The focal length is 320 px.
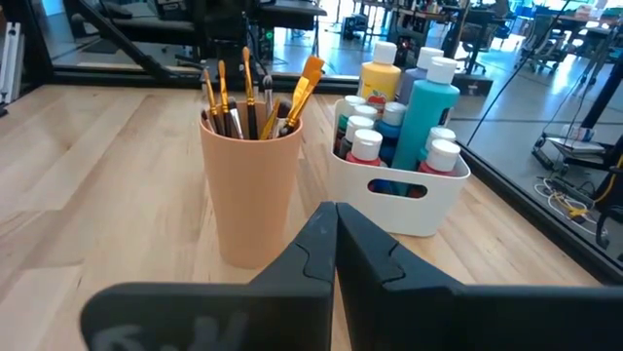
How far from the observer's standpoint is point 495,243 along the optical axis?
0.34 metres

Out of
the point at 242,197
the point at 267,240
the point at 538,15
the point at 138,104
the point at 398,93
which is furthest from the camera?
the point at 538,15

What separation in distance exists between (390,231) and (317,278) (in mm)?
295

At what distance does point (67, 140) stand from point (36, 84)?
0.28 metres

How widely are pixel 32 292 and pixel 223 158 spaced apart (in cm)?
18.6

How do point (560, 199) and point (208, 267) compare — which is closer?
point (208, 267)

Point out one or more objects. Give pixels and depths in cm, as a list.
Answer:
- peach cup (251,185): 22.9 cm
- white caddy (399,199): 31.0 cm

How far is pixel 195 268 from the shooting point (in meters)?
0.28

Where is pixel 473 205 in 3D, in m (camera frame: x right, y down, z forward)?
(0.210, 0.036, 0.400)

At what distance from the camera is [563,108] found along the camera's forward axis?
388.5 centimetres

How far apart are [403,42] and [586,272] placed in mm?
5186

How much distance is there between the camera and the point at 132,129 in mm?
492

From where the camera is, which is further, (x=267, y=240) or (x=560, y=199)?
(x=560, y=199)

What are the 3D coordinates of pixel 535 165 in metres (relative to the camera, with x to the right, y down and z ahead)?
(1.838, -0.097, 2.526)

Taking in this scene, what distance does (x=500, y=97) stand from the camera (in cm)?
412.9

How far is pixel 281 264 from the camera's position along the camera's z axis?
2.53 inches

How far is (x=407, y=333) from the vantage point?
48mm

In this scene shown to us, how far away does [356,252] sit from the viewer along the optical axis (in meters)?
0.07
